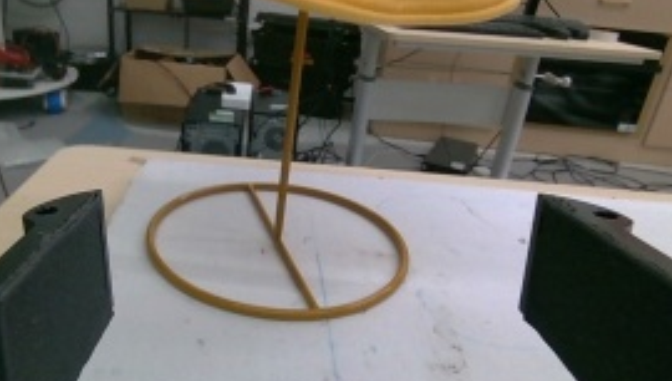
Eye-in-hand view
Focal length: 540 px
farther one between the surface at column 523, row 63 and the surface at column 195, row 21: the surface at column 195, row 21
farther one between the surface at column 474, row 138 and the surface at column 120, row 90: the surface at column 474, row 138
farther one between the surface at column 469, row 359 and the surface at column 58, row 349: the surface at column 469, row 359
the surface at column 242, row 329 distance from viewpoint: 0.8 feet
the surface at column 58, row 349–the surface at column 120, row 90 distance: 8.7 feet
measured distance the surface at column 474, row 138 to the surface at column 469, row 359: 8.9 feet
